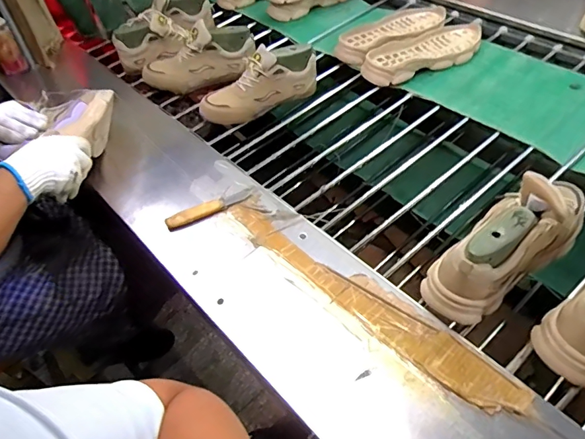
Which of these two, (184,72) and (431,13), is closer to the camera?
(184,72)

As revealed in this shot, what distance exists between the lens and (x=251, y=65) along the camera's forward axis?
0.973 meters

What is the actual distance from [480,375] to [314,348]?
21.5 centimetres

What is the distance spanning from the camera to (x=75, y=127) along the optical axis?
2.547 ft

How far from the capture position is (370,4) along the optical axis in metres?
1.390

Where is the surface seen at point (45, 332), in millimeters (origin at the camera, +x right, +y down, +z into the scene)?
(-483, 222, 839)

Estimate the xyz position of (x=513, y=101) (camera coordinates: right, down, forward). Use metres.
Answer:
(0.483, -0.260, 1.026)

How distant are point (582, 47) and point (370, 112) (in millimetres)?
520

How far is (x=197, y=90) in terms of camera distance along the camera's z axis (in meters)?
1.114

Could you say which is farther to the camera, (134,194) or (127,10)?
(127,10)

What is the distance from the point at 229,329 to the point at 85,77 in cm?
90.0

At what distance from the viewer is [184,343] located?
1.374 metres

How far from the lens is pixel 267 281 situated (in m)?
0.708

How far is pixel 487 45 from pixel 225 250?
0.846 metres

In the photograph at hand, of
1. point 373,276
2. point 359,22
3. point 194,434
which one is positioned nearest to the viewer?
point 194,434

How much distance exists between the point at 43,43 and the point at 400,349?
1.122 metres

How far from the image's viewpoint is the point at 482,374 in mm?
598

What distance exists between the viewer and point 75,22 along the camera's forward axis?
49.22 inches

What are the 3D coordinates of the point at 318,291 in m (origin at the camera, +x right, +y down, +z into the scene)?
(0.039, 0.111, 0.691)

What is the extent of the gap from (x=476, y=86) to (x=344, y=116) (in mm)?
301

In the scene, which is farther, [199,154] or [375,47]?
[375,47]

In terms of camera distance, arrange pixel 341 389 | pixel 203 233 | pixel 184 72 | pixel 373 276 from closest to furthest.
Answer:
pixel 341 389, pixel 373 276, pixel 203 233, pixel 184 72

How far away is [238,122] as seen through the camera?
1.018m
